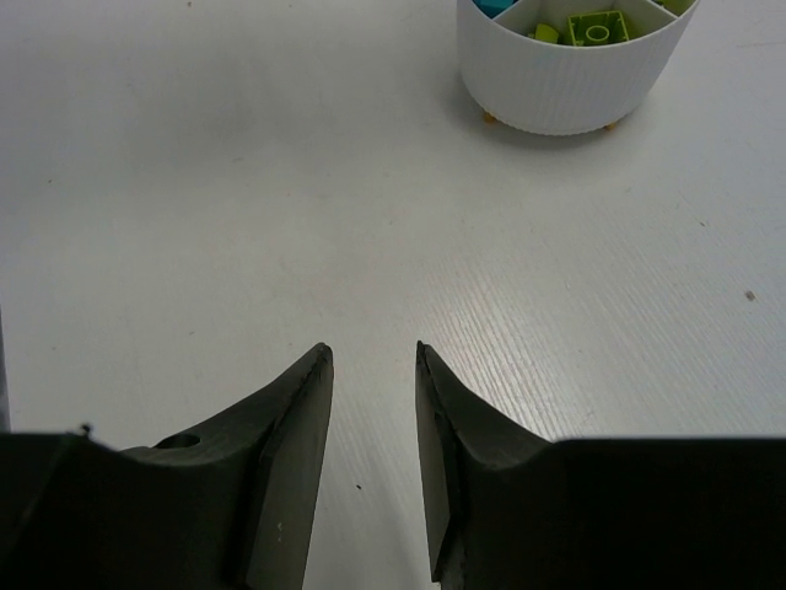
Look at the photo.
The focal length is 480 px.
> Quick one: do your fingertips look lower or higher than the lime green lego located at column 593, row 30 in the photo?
Lower.
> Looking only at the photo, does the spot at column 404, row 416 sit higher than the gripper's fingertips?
No.
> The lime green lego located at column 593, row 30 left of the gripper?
No.
